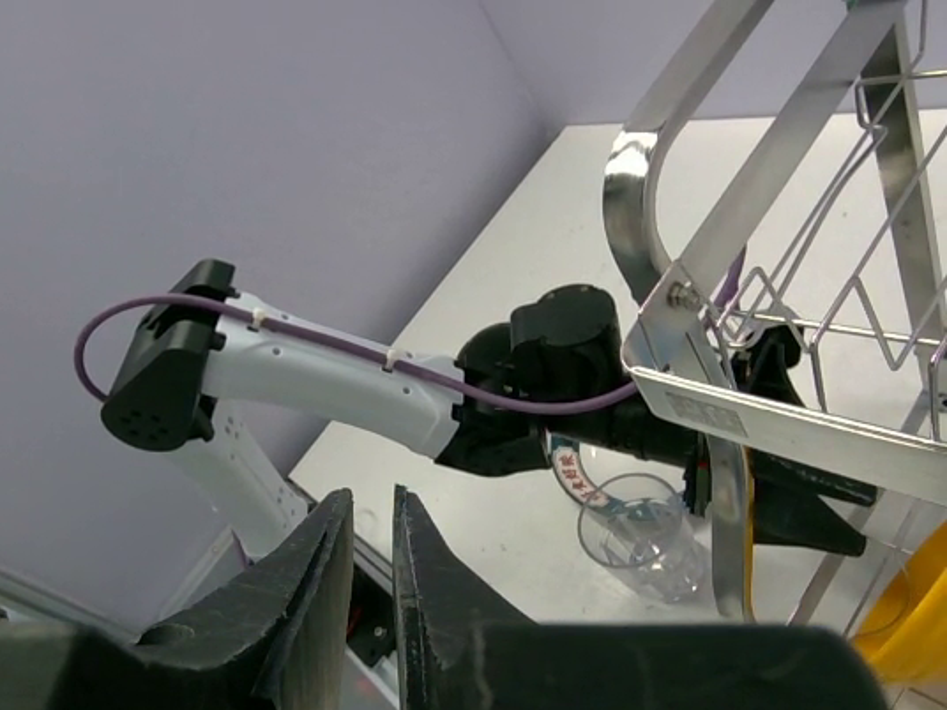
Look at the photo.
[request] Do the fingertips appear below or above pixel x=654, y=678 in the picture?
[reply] above
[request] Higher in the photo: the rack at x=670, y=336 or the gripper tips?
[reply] the rack at x=670, y=336
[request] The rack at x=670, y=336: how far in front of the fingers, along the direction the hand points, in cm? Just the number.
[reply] 12.4
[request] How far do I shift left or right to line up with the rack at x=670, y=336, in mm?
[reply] 115 right
